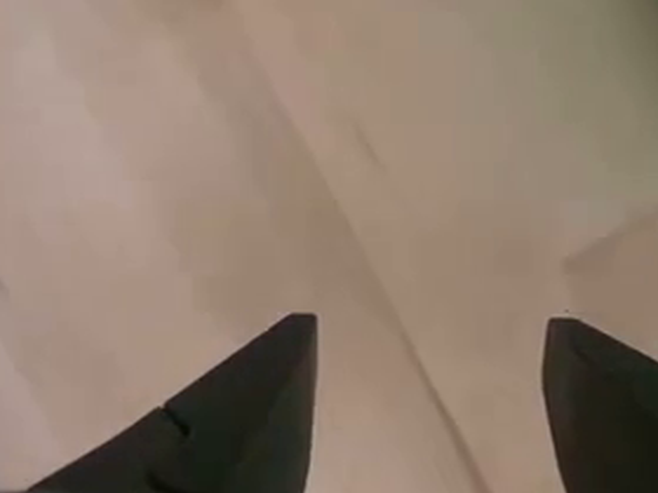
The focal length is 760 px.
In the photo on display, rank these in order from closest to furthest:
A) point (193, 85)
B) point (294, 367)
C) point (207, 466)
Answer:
point (207, 466) → point (294, 367) → point (193, 85)

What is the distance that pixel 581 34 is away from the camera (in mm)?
203

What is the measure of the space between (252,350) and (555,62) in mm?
146

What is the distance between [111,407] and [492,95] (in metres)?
0.130

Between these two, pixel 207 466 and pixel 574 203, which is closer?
pixel 207 466

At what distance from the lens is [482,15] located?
0.202 m

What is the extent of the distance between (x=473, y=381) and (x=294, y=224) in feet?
0.212

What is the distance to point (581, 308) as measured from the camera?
0.208 metres

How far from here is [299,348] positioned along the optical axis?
3.67 inches

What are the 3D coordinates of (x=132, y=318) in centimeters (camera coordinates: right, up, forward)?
(-5.0, -1.8, 20.2)

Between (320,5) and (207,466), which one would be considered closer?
(207,466)

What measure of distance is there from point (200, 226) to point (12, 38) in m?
0.067

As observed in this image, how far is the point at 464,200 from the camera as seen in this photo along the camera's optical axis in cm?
20.5

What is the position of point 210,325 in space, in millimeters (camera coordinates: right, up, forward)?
(-31, -20, 203)

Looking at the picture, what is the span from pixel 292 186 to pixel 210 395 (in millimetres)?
127

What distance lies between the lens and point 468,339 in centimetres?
20.7

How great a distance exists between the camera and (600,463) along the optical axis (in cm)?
8.5

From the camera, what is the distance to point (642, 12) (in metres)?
0.204

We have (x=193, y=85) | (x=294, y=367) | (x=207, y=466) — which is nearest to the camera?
(x=207, y=466)

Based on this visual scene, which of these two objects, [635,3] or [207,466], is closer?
[207,466]

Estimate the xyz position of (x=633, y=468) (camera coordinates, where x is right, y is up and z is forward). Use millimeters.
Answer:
(31, -23, 77)

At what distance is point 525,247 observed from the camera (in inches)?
8.13

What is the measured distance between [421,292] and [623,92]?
3.10 inches
